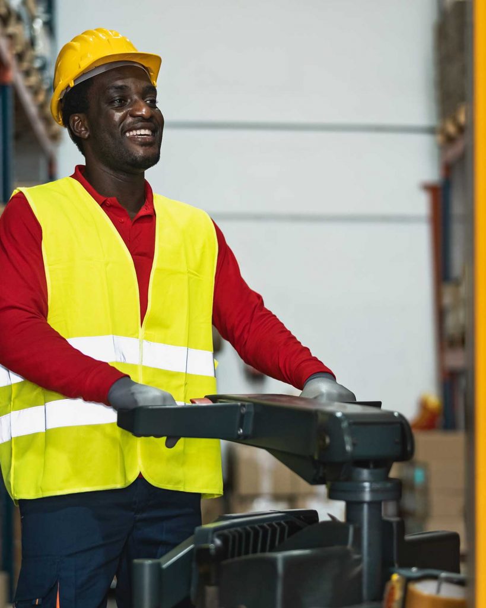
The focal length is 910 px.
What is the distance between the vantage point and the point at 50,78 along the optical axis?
25.1 feet

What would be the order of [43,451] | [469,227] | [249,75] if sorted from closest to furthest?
1. [469,227]
2. [43,451]
3. [249,75]

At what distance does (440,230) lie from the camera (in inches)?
371

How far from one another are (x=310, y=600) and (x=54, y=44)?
7.68 m

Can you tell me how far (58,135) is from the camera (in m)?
8.06

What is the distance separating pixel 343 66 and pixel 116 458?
7.97 meters

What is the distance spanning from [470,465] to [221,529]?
1.65 ft

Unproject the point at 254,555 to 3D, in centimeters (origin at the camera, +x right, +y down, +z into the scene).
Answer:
(2, 37, 135)

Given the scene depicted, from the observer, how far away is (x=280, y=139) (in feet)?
30.5

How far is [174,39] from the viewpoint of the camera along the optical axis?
29.2ft

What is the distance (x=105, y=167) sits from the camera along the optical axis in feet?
7.51

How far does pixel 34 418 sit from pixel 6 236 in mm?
419

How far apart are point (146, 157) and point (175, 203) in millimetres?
210

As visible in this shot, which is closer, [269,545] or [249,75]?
[269,545]

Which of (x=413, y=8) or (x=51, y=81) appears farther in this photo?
(x=413, y=8)

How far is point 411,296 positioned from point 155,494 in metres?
7.57

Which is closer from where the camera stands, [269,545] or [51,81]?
[269,545]

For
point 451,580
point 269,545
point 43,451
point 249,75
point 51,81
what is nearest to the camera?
point 451,580

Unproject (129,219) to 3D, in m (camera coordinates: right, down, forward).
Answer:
(-0.28, -0.21, 2.26)

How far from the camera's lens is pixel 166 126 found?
8.97m

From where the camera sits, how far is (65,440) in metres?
2.05

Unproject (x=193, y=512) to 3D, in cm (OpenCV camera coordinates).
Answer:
(-12, 49, 214)

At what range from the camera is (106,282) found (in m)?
2.11
